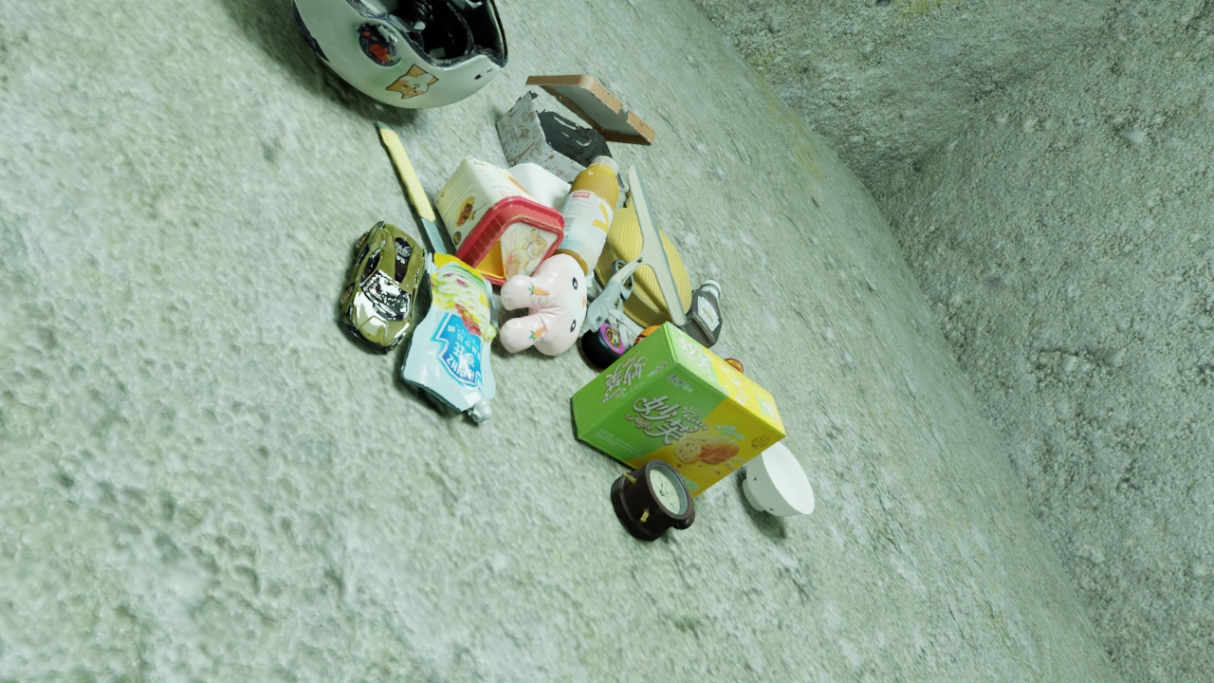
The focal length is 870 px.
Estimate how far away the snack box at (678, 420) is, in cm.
103.0
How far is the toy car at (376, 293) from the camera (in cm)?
85.2
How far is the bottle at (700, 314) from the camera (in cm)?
143.6
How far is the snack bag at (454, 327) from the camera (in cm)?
89.5
